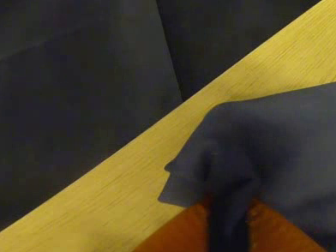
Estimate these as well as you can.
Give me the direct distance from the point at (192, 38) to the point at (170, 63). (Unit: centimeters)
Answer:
8.5
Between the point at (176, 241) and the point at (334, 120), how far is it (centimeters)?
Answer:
14.2
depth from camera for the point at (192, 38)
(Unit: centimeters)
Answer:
57.4
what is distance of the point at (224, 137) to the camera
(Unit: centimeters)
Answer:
18.2
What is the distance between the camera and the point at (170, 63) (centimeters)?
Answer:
62.0
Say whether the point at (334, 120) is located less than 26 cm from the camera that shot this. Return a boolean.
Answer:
true
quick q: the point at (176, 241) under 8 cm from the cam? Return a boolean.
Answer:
false
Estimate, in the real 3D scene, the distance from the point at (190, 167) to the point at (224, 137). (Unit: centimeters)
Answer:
3.3
